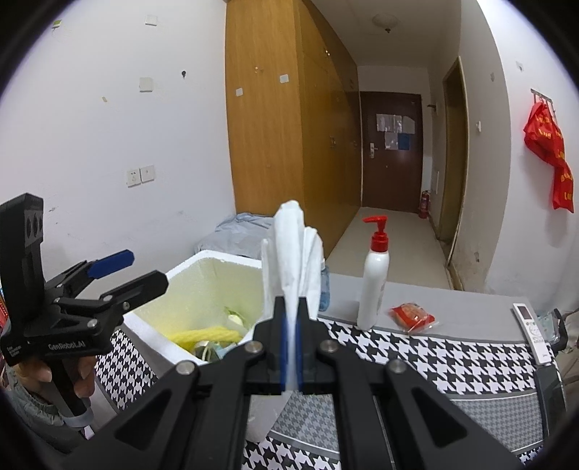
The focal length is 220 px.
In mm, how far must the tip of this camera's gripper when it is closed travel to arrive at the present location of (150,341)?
137

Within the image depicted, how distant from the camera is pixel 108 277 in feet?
2.777

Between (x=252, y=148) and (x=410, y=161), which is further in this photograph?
(x=410, y=161)

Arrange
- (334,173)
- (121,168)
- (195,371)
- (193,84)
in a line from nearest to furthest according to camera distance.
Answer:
1. (195,371)
2. (121,168)
3. (193,84)
4. (334,173)

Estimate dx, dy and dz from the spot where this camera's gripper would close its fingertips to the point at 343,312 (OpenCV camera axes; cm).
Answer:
(10.3, 9.4, 28.3)

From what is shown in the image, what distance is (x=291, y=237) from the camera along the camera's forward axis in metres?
0.137

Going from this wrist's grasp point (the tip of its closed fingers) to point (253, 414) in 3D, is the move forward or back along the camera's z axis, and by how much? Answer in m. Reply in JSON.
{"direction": "forward", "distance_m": 0.030}

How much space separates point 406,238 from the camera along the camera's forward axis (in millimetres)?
2467

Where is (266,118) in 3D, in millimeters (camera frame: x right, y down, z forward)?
(-157, -855, 1300)

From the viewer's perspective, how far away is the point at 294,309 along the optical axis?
10.5 cm

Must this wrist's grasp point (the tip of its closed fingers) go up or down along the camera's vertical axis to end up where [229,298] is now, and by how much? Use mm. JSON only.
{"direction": "down", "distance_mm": 43}

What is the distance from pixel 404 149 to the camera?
3.026 m

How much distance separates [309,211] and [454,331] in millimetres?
1313

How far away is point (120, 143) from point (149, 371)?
1072mm

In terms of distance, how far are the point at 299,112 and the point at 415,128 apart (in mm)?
2744

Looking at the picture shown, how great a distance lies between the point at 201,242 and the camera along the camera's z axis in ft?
4.561

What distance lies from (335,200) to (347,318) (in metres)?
1.893

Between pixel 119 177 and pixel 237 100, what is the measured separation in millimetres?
986

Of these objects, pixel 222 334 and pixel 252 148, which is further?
pixel 252 148

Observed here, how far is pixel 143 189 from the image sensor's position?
0.980 metres

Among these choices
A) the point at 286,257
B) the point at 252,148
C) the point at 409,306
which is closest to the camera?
the point at 286,257

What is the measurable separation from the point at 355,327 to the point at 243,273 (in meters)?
0.230

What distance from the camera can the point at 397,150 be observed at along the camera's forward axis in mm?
3087

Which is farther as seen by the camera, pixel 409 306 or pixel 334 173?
pixel 334 173

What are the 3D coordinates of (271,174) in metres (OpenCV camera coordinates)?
(-0.124, -0.488, 1.465)

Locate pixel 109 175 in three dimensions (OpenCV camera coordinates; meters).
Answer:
(-0.882, -0.342, 0.771)

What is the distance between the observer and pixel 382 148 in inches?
125.63
